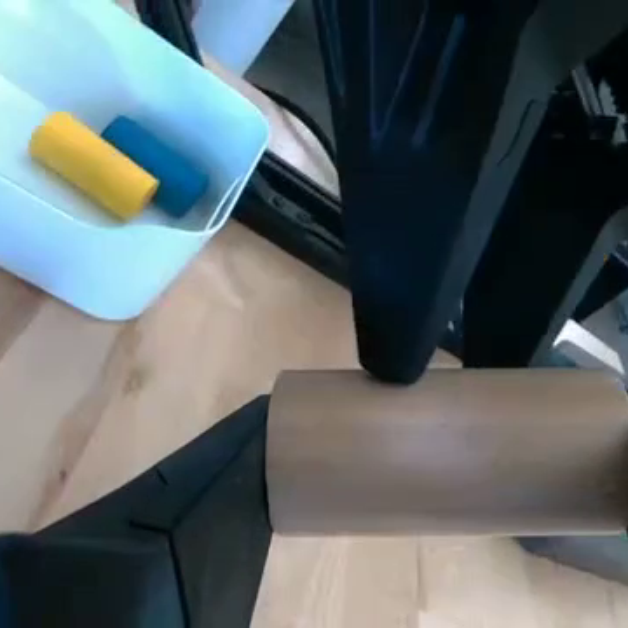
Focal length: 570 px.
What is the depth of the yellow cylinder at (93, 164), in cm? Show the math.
Real size ≈ 2.8 cm
Edges: (77, 186), (108, 144)
Size in the image = √((108 - 77)² + (186 - 144)²) = 52 px
Distance = focal length × real size / size in the image = 570 × 2.8 / 52 = 30.7 cm
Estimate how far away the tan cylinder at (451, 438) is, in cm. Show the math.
Real size ≈ 2.7 cm
Edges: (451, 370), (451, 532)
Size in the image = 532 - 370 = 162 px
Distance = focal length × real size / size in the image = 570 × 2.7 / 162 = 9.5 cm
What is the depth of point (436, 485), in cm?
9.0
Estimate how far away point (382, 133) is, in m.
0.094
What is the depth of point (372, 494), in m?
0.090
